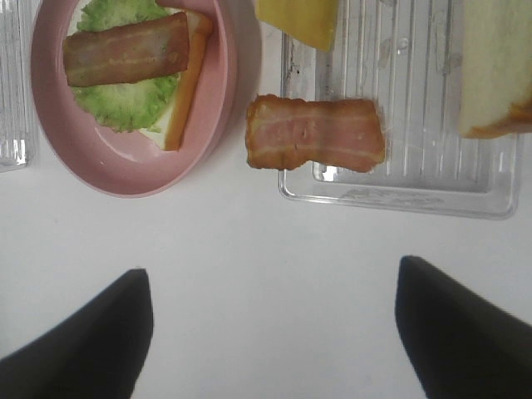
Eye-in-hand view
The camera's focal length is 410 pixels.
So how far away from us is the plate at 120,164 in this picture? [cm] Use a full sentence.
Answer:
The camera sees the plate at 120,164 at a depth of 37.5 centimeters.
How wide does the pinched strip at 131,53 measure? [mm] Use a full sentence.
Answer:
A gripper closing on the pinched strip at 131,53 needs an opening of about 44 millimeters.
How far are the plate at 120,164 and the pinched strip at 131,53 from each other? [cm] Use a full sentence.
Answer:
A string stretched from the plate at 120,164 to the pinched strip at 131,53 would measure 10.0 centimeters.
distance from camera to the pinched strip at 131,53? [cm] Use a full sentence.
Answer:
The camera sees the pinched strip at 131,53 at a depth of 32.8 centimeters.
